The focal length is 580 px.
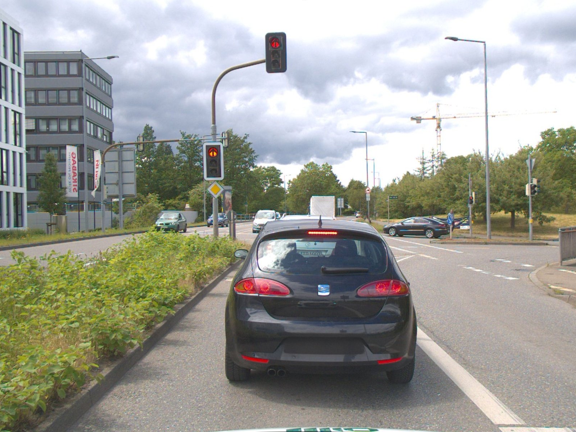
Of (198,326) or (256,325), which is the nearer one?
(256,325)

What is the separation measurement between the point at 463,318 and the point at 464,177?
132ft

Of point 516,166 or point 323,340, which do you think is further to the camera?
point 516,166

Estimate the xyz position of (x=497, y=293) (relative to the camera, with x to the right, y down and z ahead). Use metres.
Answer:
(4.10, 1.45, 11.30)

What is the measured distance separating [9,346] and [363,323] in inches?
115

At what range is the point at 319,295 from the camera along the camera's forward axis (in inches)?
188

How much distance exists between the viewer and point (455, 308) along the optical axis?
981 cm

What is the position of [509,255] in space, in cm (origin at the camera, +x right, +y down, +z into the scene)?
(821, 139, 2133)

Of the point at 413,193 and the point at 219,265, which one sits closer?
the point at 219,265

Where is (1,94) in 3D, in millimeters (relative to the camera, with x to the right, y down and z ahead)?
(-24534, -9895, 50390)

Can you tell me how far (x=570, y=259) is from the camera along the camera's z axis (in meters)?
18.2

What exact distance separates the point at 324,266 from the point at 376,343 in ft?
3.08

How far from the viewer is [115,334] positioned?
17.7 ft

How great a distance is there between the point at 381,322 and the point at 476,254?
1833cm

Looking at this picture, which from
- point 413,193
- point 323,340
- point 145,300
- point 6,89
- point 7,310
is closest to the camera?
point 323,340

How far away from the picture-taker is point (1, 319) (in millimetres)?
5894

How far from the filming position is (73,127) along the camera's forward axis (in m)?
73.1

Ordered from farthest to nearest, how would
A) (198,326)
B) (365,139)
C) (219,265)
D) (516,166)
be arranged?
(365,139) → (516,166) → (219,265) → (198,326)

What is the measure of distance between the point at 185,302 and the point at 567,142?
2474 inches

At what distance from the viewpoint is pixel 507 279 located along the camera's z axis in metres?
14.0

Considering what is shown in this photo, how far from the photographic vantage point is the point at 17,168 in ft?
174

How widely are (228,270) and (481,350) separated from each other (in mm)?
8770

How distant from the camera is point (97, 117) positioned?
256 feet
